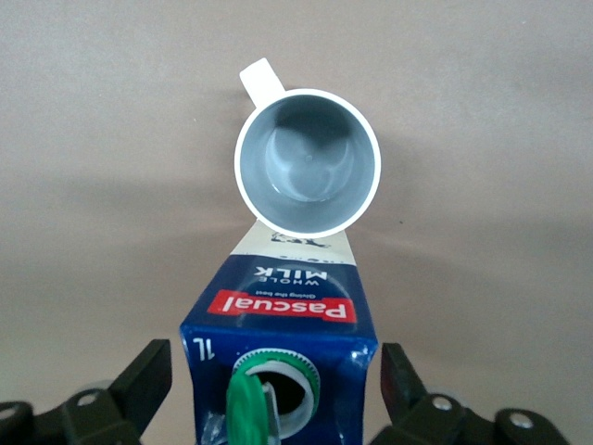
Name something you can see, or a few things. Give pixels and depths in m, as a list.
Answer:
- cup [308,159]: 0.291 m
- milk [278,320]: 0.131 m

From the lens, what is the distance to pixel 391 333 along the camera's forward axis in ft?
1.07

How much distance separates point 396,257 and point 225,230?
0.15 meters

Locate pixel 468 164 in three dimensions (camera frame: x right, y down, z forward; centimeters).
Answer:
(13.6, -5.0, 28.7)

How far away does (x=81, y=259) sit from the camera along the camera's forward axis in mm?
322

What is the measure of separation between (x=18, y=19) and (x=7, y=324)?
0.884 ft

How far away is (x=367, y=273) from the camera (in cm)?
31.3

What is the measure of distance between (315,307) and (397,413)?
0.153ft

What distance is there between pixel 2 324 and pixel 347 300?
1.201 feet

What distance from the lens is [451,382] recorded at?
33.6 cm

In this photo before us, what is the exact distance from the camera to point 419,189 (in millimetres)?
294

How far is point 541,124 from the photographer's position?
27.8 centimetres

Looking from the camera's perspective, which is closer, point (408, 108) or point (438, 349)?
point (408, 108)

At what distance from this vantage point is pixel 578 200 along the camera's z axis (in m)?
0.29

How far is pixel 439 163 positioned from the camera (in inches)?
11.34

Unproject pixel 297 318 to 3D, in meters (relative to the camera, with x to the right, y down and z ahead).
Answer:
(-0.001, 0.034, 0.133)

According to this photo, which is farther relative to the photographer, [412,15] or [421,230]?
[421,230]

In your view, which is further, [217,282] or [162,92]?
[162,92]
